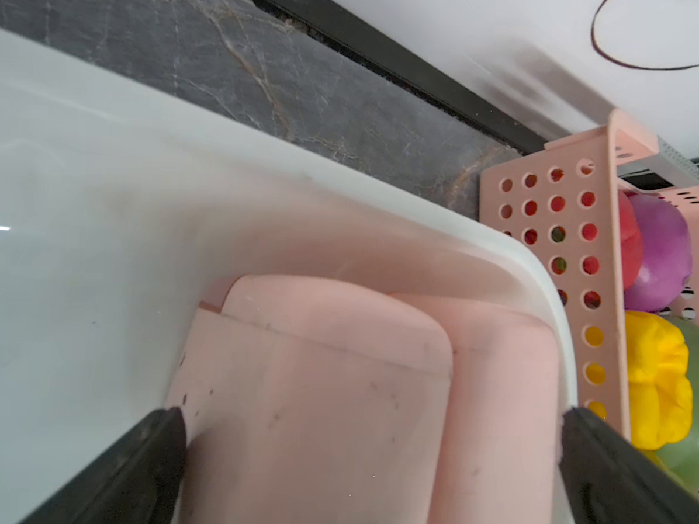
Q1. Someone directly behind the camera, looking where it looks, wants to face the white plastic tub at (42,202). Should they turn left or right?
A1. left

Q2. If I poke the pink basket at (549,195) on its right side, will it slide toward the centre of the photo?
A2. yes

